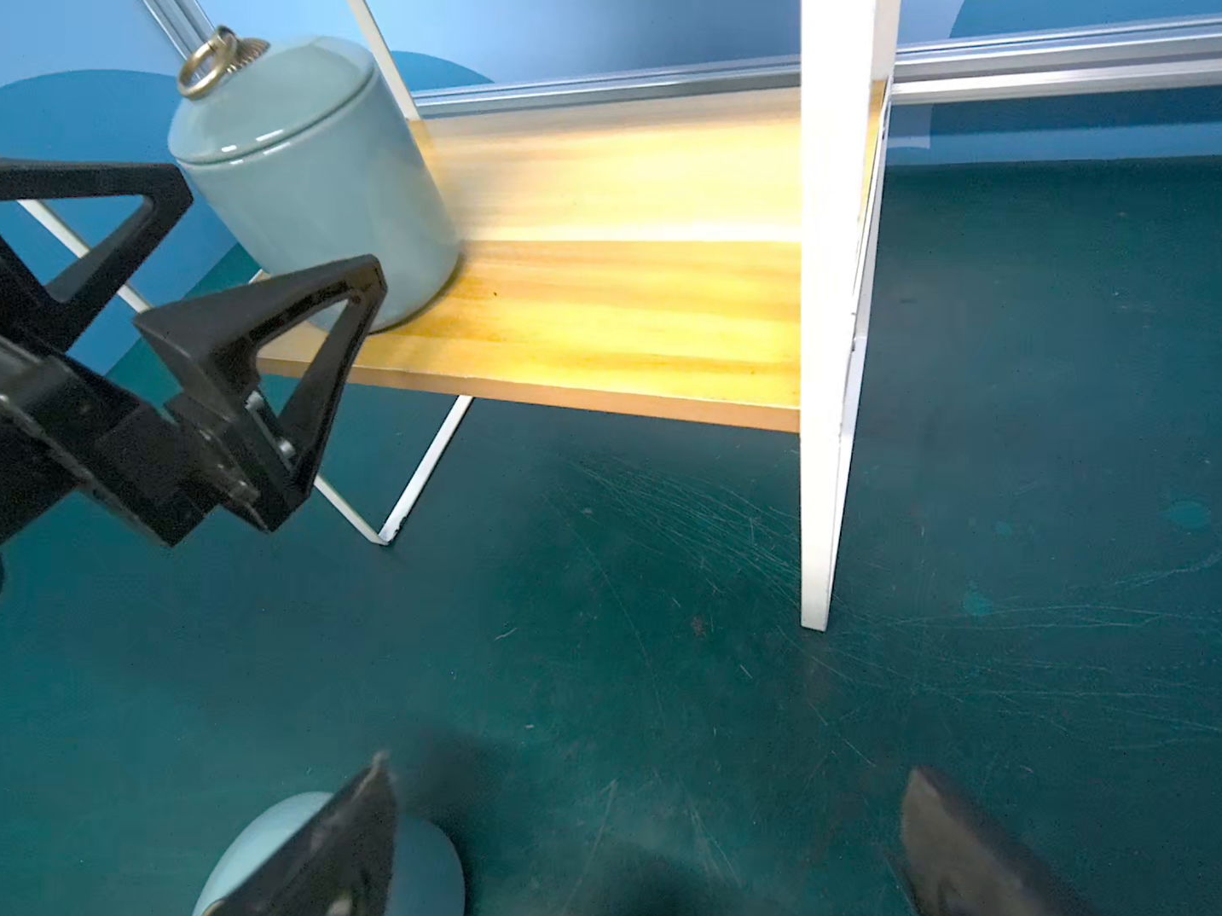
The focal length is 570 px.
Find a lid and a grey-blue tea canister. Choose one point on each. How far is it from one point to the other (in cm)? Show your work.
Lid: at (276, 90), depth ≈ 19.4 cm
Grey-blue tea canister: at (293, 147), depth ≈ 19.3 cm
Gap in the image plane ≈ 2.0 cm
Depth gap = 19.4 - 19.3 = 0.1 cm
Total distance = sqrt(gap in the image plane^2 + depth gap^2) = sqrt(2.0^2 + 0.1^2) = 2.0 cm
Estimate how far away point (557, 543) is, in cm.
37.4
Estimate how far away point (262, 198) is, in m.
0.196
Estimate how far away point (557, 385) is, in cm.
20.5
